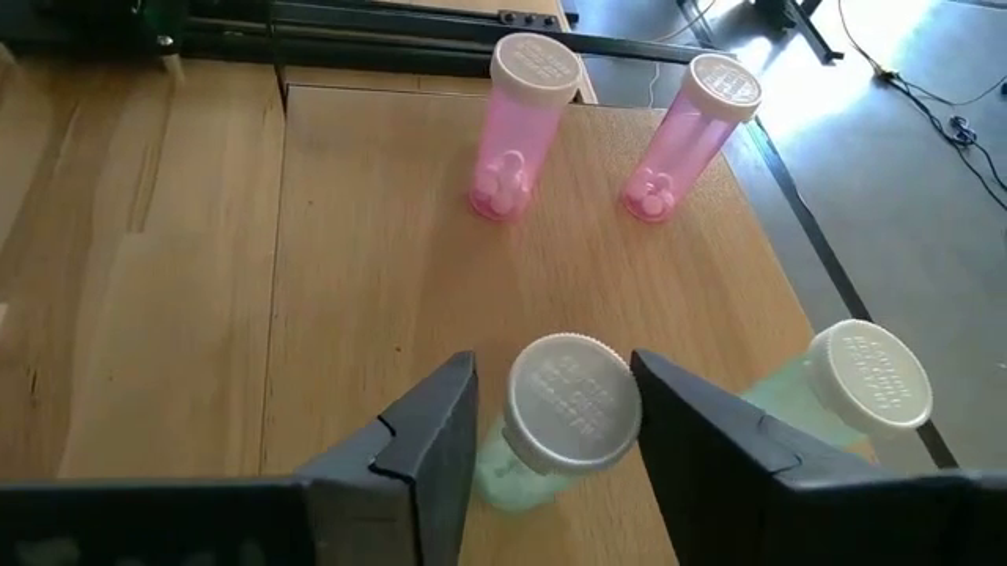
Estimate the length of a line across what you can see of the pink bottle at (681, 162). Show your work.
Physical size ~ 6.6 cm
Edges: (651, 221), (736, 61)
Size in pixels = sqrt((736 - 651)**2 + (221 - 61)**2) = 181 px
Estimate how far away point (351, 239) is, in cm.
17.4
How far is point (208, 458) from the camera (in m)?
0.259
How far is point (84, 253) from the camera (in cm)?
29.9
